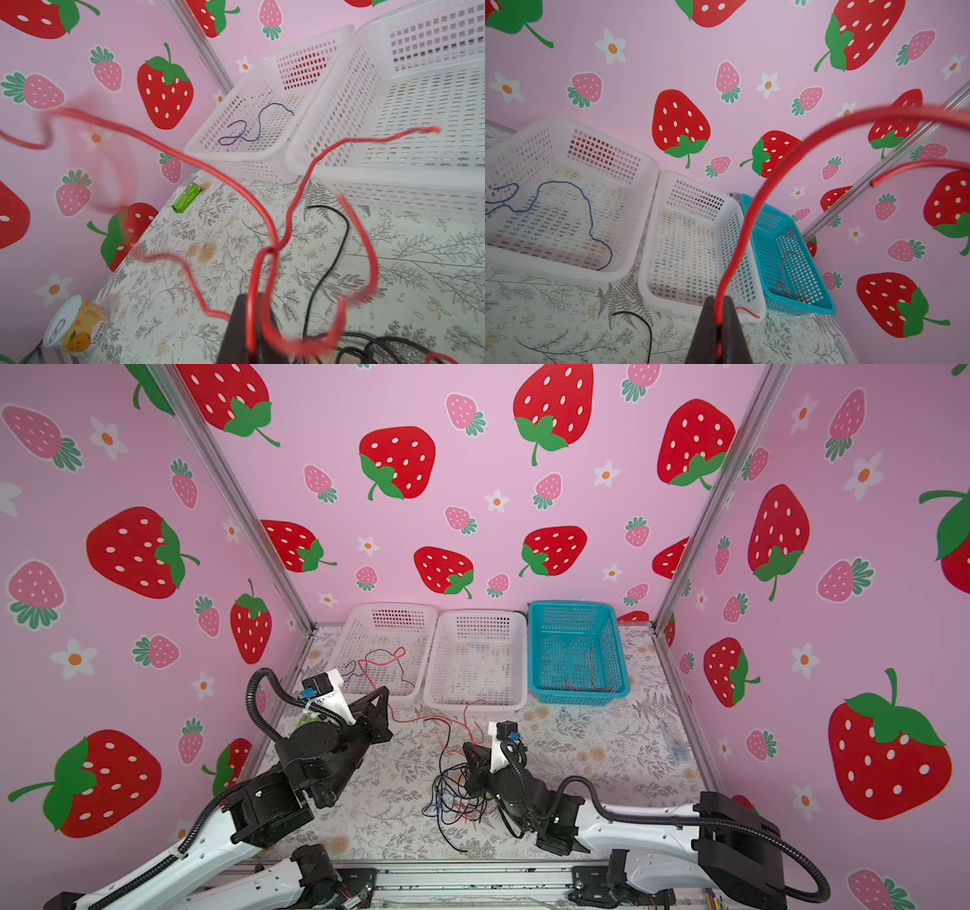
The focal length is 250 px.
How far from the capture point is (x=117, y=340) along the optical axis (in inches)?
16.89

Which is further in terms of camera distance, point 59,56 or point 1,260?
point 59,56

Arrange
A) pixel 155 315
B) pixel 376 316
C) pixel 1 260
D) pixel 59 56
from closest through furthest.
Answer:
pixel 376 316, pixel 155 315, pixel 1 260, pixel 59 56

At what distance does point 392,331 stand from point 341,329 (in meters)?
0.045

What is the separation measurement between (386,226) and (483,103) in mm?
210

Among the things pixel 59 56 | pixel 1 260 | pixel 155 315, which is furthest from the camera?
pixel 59 56

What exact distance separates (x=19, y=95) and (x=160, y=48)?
0.335 meters

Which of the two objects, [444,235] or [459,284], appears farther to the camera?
[444,235]

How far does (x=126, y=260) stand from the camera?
576 millimetres

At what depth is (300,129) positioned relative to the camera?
327 mm

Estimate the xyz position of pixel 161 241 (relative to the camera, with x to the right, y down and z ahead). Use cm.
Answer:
(-17.2, 11.6, 54.6)

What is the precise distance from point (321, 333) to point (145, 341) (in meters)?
0.274

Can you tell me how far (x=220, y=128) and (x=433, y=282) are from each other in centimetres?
45.0

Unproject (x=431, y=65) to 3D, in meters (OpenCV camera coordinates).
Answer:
(0.322, -0.185, 0.396)

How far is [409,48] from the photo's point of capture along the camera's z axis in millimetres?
405

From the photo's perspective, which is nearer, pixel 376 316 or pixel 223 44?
pixel 376 316

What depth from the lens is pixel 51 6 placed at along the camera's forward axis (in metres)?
0.519

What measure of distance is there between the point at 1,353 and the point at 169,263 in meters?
0.360

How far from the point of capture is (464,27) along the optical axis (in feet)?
1.139

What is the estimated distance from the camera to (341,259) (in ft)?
0.980

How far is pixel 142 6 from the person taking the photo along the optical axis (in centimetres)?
64.5

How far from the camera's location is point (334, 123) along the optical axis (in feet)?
1.188

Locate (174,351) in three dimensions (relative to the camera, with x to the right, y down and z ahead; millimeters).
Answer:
(-92, 213, 354)
